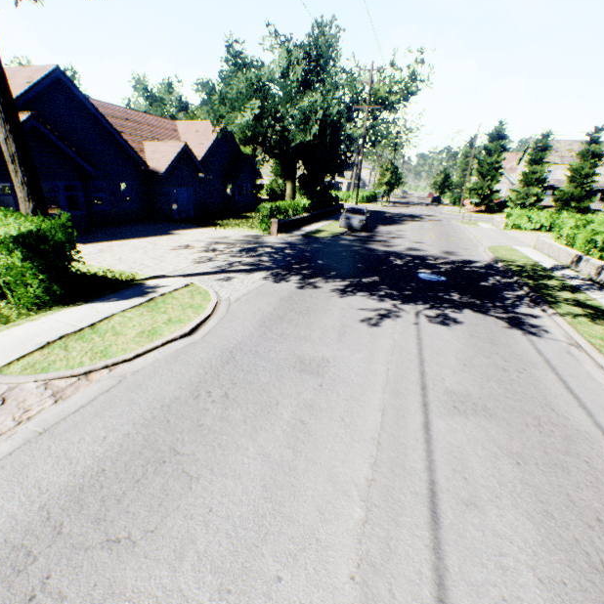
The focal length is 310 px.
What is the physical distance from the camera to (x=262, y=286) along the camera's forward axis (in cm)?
1037

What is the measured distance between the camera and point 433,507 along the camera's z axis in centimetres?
362

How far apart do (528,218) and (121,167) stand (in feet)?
115

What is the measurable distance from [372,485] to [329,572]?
1099mm

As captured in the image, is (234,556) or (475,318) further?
(475,318)

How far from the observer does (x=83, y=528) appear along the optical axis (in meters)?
3.21

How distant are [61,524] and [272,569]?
2.21 meters

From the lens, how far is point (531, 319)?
920 cm

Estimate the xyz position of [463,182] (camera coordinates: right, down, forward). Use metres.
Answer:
(37.72, -28.02, 72.52)

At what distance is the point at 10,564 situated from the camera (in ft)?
9.47

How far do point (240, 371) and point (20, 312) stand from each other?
5.90 metres

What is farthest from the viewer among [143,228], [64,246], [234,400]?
[143,228]

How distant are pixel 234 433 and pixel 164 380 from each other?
1821mm

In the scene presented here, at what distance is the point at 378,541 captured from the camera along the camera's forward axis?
3.25m

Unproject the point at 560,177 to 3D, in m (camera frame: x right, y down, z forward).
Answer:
(45.85, -22.17, 55.08)

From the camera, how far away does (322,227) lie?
77.1 feet

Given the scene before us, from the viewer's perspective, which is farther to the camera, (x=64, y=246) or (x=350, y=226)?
(x=350, y=226)

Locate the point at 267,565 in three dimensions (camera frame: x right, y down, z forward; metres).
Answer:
(-0.33, 2.50, 3.00)

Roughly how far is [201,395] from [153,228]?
17367 mm

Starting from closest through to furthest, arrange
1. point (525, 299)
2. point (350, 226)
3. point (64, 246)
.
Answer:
point (64, 246) < point (525, 299) < point (350, 226)

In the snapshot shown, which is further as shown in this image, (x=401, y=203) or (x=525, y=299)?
(x=401, y=203)

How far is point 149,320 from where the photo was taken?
24.4ft

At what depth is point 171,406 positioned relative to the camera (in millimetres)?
4915
